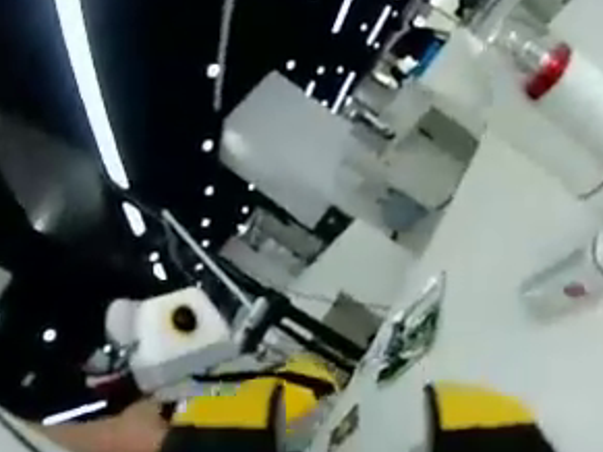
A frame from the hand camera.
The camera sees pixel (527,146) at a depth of 0.28 m.
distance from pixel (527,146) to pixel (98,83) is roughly 2.69 m
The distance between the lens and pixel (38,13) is 1.93 m.
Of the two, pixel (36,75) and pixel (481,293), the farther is pixel (36,75).
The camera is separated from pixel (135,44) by 3.01 m.
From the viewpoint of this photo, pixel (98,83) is 2.40 m away.
